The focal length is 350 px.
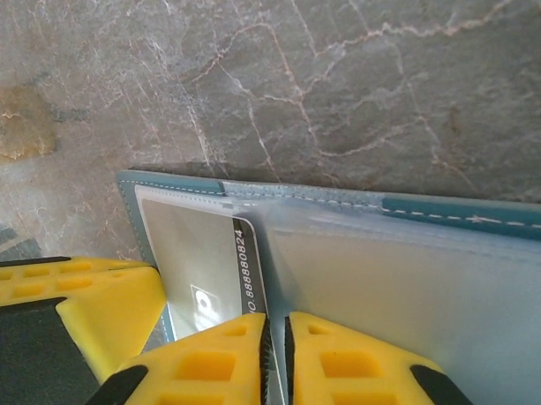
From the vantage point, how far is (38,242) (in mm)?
231

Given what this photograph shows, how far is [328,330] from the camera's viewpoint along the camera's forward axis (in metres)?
0.078

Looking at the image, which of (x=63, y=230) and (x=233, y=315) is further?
(x=63, y=230)

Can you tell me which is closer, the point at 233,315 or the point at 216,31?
the point at 216,31

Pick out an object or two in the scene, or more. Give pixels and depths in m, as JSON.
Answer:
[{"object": "holder", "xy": [468, 216], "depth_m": 0.060}, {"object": "card", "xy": [190, 253], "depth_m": 0.113}]

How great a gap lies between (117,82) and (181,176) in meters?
0.037

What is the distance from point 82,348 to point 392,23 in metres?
0.113

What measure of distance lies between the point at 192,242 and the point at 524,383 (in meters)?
0.087

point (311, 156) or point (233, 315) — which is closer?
point (311, 156)

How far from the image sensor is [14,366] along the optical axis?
0.092 m

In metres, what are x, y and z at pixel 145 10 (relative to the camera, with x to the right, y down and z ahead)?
(-0.033, -0.051, 0.091)

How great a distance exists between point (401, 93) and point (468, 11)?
0.015m

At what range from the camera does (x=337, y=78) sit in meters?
0.067

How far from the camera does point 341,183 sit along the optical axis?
0.075m

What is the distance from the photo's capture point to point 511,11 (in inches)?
1.87

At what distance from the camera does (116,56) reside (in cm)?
10.6

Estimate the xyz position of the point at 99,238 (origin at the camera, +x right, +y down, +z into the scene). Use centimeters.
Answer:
(-8.2, 1.7, 16.7)

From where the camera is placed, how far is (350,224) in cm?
7.3
